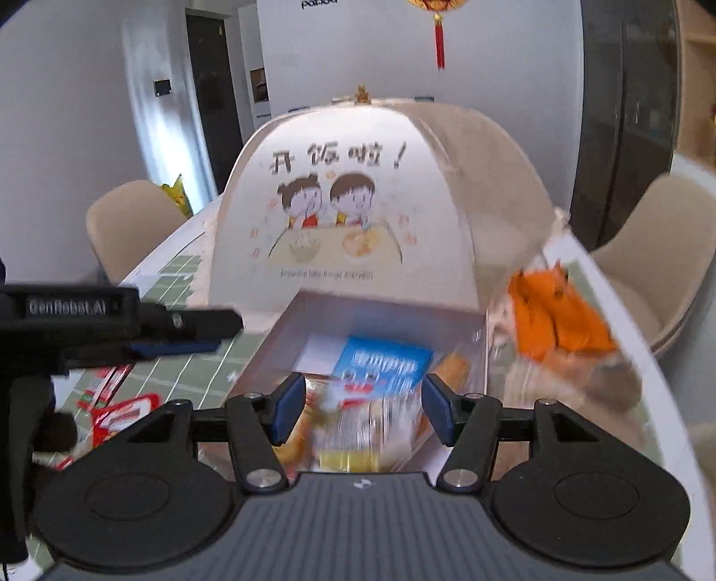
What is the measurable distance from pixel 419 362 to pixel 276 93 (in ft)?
6.166

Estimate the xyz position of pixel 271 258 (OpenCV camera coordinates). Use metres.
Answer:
(-0.114, -0.054, 0.412)

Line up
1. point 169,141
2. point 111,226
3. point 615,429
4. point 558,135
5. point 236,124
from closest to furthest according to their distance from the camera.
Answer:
point 615,429 < point 111,226 < point 558,135 < point 169,141 < point 236,124

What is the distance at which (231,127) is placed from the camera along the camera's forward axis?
3294 mm

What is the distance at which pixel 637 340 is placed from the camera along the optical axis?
32.5 cm

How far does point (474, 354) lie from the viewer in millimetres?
300

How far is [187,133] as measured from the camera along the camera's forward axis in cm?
250.6

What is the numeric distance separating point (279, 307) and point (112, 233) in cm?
82.5

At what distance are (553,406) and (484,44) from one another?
1.944 m

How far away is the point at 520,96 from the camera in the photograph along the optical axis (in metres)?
1.436

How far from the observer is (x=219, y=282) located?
0.435m

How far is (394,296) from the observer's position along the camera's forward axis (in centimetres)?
37.9

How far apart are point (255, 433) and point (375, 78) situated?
1.897 m

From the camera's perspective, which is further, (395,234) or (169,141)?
(169,141)

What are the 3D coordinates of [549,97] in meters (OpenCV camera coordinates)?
(1.059, -1.143, 1.395)

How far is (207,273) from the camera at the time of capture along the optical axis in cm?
52.3

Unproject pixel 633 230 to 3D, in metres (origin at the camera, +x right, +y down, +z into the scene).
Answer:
(0.968, -0.248, 0.871)

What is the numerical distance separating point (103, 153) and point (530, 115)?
8.971ft

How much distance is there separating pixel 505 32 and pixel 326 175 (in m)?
1.727

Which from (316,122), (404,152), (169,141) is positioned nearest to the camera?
(404,152)

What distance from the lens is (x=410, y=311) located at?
32.1 centimetres

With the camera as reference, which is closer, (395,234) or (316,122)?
(395,234)
